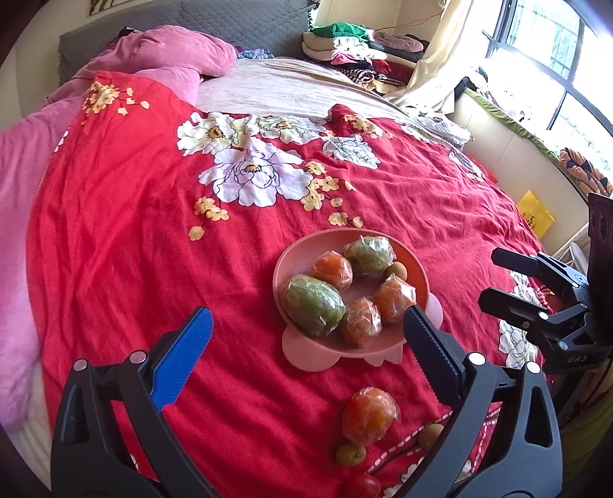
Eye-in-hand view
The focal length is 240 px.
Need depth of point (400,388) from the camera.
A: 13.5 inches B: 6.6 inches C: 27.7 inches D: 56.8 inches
B: 6.6 inches
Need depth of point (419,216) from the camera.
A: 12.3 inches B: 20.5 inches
A: 12.3 inches
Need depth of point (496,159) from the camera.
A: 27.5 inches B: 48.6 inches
B: 48.6 inches
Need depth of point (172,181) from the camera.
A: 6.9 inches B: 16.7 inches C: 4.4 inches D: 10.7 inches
D: 10.7 inches
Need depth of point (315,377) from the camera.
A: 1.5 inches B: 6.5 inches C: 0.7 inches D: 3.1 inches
B: 6.5 inches
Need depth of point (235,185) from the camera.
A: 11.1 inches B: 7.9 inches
A: 11.1 inches
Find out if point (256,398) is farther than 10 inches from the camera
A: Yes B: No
B: No
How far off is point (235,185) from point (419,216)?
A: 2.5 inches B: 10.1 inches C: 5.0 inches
B: 10.1 inches
